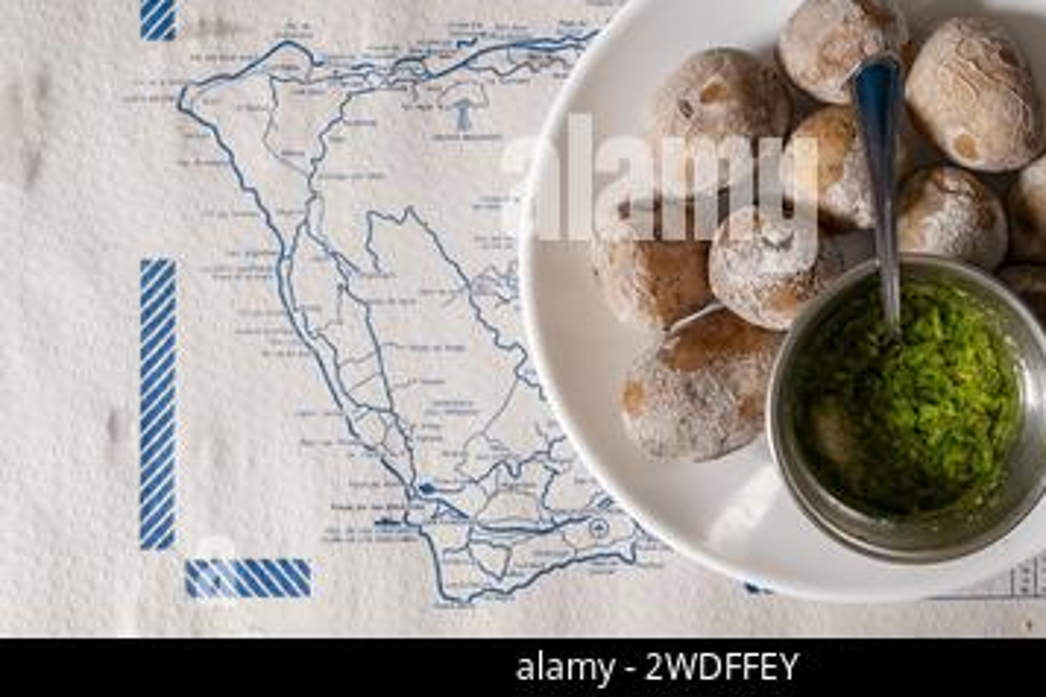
Q: Estimate the real-world distance between pixel x=745, y=347 and the metal spoon near x=883, y=171. Report lengths in centimeters. Roughly is fine.
A: about 7 centimeters
Q: Estimate the true distance between pixel x=417, y=528 and the white ceramic plate near x=751, y=16. Report lengths in centimeters. Roughly is fine.
A: about 21 centimeters
Q: How much is the distance from pixel x=736, y=92 to pixel x=499, y=109 in centimeters? Roughly is fine.
A: about 10 centimeters
Q: Quick one: depth of the metal spoon near x=883, y=171 in centimeters? Roughly is fine.
A: about 65 centimeters
Q: Give me the depth of the white ceramic plate near x=751, y=16. Report lengths in centimeters. Roughly is fine.
A: about 70 centimeters
Q: Along the viewing direction, how far away is pixel x=417, y=528 in centimeters? Roughly is fine.
A: about 74 centimeters
